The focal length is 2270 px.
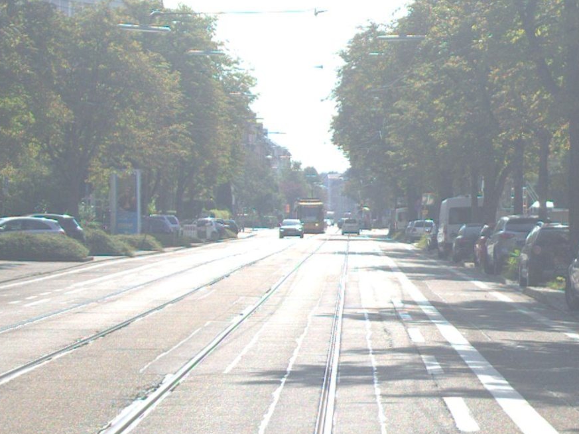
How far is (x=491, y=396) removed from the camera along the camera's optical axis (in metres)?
19.1

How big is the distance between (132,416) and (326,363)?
6406 millimetres

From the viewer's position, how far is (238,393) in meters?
19.5

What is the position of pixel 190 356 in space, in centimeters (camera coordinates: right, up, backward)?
(-105, -148, -2430)

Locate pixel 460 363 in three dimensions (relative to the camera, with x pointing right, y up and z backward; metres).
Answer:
(1.76, -1.50, -23.36)

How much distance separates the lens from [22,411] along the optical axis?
57.7 feet

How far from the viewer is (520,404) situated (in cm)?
1842

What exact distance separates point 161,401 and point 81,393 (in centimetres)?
85

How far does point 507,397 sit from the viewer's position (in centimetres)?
1915

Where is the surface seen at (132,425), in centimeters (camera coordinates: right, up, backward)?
(-114, -151, -1666)

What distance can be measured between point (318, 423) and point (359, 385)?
380 cm

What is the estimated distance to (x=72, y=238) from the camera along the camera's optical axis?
248ft

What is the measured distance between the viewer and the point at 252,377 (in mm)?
21254

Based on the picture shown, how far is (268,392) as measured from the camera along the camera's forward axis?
19.5 m

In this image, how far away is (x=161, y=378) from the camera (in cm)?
2099
